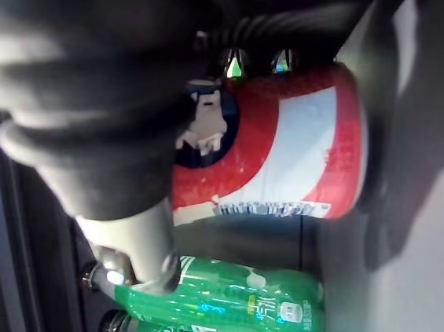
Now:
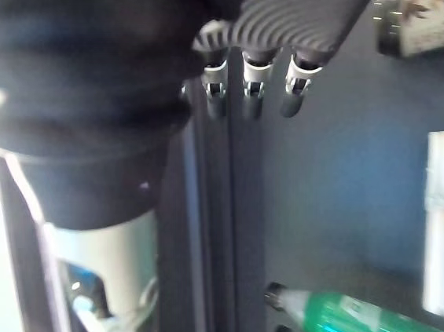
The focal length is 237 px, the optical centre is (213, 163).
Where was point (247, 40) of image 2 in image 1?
moved
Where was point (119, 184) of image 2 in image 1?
on the gripper
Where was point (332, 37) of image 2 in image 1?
moved
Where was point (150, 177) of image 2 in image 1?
on the gripper
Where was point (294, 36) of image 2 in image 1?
moved
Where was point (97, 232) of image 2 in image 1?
on the gripper
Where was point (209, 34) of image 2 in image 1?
moved
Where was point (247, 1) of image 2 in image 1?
moved
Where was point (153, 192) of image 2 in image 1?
on the gripper
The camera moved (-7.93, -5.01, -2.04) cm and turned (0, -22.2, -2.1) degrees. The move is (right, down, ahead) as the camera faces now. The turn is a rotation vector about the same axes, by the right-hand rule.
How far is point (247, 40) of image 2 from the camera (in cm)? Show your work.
Match in image 1: it moved, so can't triangulate
Depth by eye: about 7.8 cm
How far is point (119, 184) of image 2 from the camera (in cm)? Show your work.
Match in image 1: it moves with the camera, so can't triangulate
Depth by eye: about 6.3 cm
